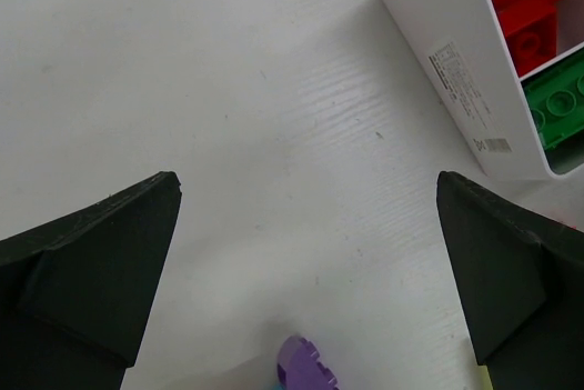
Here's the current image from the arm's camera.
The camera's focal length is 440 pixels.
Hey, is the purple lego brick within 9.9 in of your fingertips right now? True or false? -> True
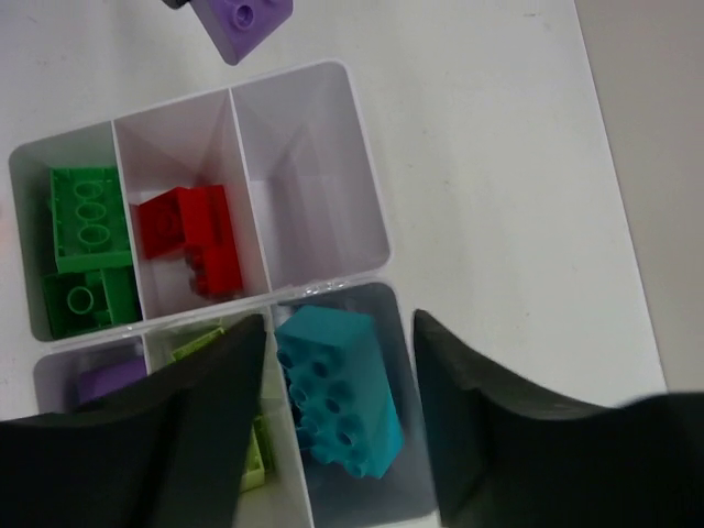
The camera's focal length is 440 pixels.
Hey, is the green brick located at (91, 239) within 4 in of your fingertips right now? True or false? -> False
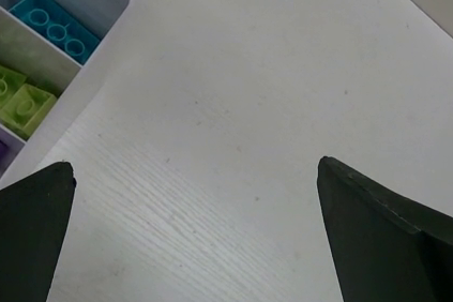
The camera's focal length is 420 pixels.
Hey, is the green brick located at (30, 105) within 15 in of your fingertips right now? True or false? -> True
